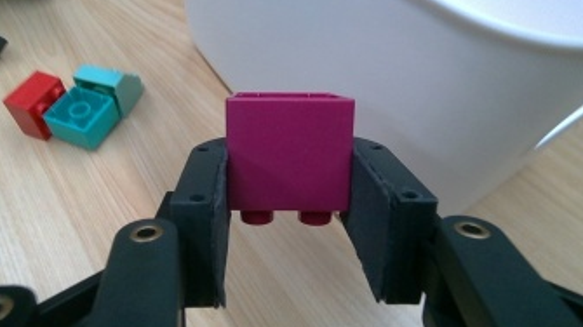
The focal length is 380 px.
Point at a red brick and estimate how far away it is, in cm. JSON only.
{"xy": [33, 103], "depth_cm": 23.1}
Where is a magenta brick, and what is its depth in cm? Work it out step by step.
Pixel: (289, 155)
Opposite edges: (228, 152), (352, 152)
Span in the image = 352 - 228 = 124 px
Actual span ~ 3.1 cm
Depth = focal length * actual span / span in the image = 380 * 3.1 / 124 = 9.5 cm
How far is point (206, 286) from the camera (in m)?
0.074
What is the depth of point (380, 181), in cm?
7.8
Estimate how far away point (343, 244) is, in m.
0.216
